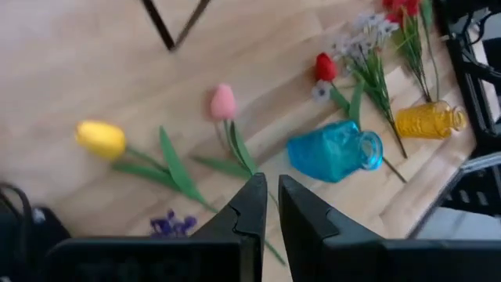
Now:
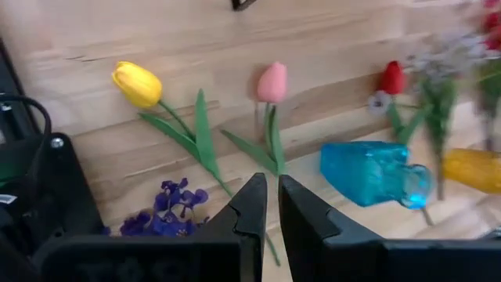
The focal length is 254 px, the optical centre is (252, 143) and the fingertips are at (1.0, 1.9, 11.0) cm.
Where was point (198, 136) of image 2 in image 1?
[172, 169]
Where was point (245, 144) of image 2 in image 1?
[217, 163]
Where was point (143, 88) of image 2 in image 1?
[108, 140]
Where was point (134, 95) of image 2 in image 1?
[101, 150]
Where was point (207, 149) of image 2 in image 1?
[184, 178]
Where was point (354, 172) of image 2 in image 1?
[319, 156]
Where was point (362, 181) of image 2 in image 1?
[328, 161]
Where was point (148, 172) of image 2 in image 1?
[135, 217]
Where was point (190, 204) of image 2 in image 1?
[181, 230]
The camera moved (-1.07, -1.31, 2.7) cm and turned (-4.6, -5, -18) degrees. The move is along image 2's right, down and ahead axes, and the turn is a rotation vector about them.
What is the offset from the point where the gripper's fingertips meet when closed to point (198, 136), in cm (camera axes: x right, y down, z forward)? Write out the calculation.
Same point in image 1: (172, 169)
Lens distortion: small
Without the rotation = (172, 169) rotated by (4.6, 5, 18) degrees = (195, 127)
Disparity in y = 127 - 136 = -9 px, too small to triangulate
Depth: about 27.7 cm
Right of the camera = (x - centre x) * depth / focal length = (198 - 252) * 27.7 / 254 = -5.9 cm
Down from the camera = (y - centre y) * depth / focal length = (136 - 143) * 27.7 / 254 = -0.8 cm
From the fingertips = (right, down, depth) - fingertips = (-5.9, -0.8, 27.7) - (1.0, 1.9, 11.0) = (-6.9, -2.7, 16.7) cm
Between the fingers? no
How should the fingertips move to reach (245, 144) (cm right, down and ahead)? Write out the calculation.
Same point in image 1: (217, 163)
Lens distortion: small
Without the rotation = (217, 163) rotated by (4.6, 5, 18) degrees = (238, 135)
Disparity in y = 135 - 144 = -9 px, too small to triangulate
Depth: about 31.0 cm
Right of the camera = (x - centre x) * depth / focal length = (245 - 252) * 31.0 / 254 = -0.9 cm
Down from the camera = (y - centre y) * depth / focal length = (144 - 143) * 31.0 / 254 = 0.1 cm
From the fingertips = (right, down, depth) - fingertips = (-0.9, 0.1, 31.0) - (1.0, 1.9, 11.0) = (-1.9, -1.8, 20.0) cm
Between the fingers? no
